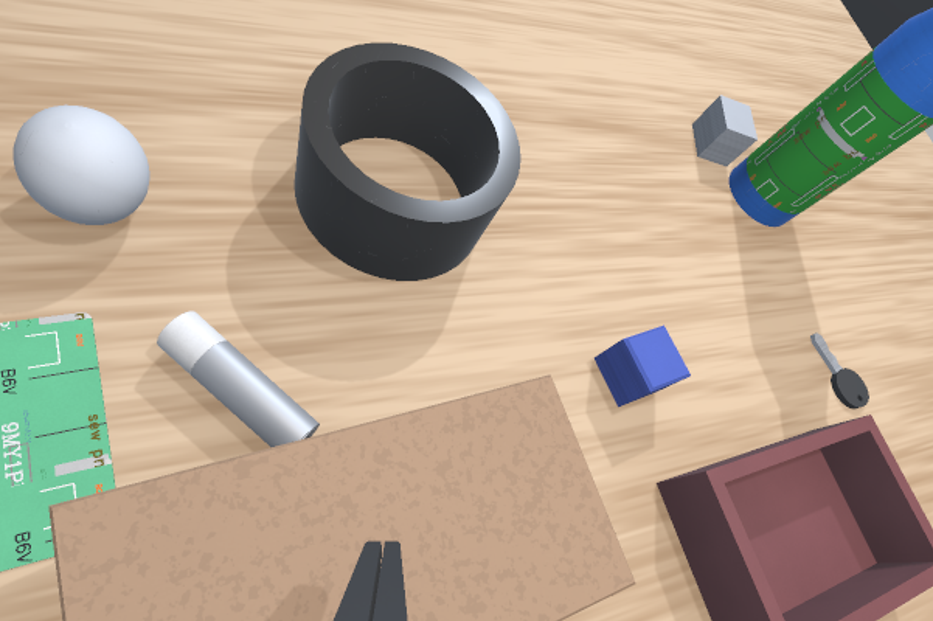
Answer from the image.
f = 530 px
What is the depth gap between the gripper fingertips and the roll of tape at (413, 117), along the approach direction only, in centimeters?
I'd say 21.2 centimeters.
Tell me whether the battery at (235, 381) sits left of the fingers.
yes
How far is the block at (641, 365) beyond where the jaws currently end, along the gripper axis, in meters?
0.138 meters in the pointing direction.
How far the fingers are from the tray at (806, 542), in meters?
My estimate: 0.258 meters.
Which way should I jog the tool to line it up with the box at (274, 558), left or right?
Easy: left.
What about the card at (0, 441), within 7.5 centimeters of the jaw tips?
no
